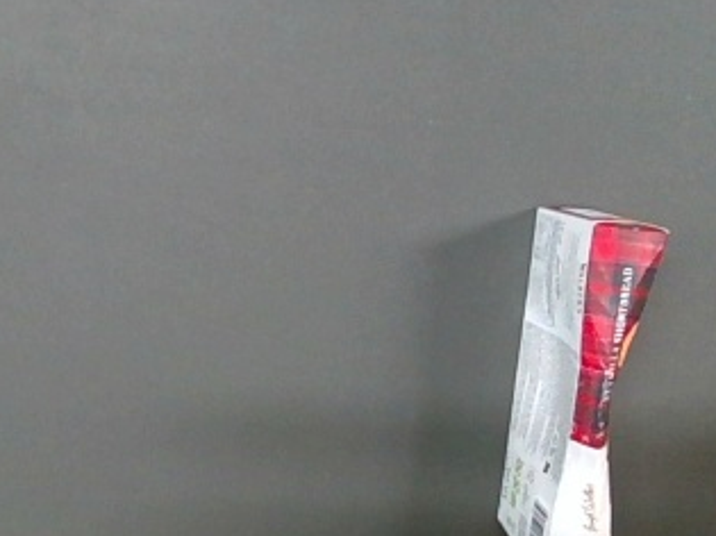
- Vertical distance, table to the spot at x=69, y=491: 0.000 metres.
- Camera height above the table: 0.563 metres.
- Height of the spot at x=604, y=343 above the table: 0.111 metres.
